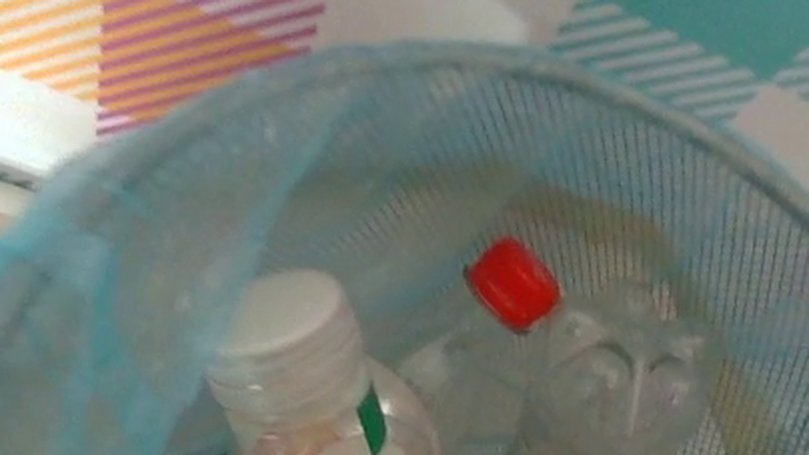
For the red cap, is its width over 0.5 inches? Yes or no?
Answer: yes
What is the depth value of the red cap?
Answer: roughly 10 inches
